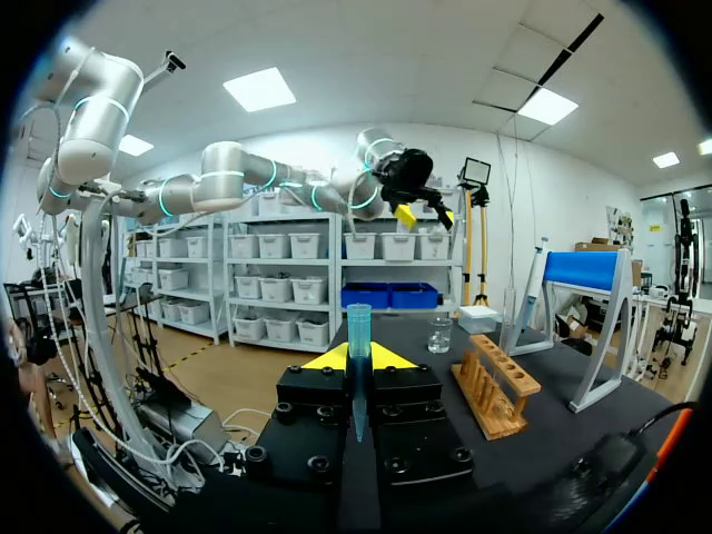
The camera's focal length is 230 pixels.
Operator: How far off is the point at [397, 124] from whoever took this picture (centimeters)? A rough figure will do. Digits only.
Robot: 251
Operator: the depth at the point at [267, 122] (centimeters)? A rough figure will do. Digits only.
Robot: 240
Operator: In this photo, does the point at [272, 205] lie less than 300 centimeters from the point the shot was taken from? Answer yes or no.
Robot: Yes
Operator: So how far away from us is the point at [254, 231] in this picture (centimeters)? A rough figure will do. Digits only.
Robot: 264
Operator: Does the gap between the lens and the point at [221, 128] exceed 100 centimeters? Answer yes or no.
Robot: Yes
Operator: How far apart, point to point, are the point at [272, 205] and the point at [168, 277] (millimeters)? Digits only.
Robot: 1774
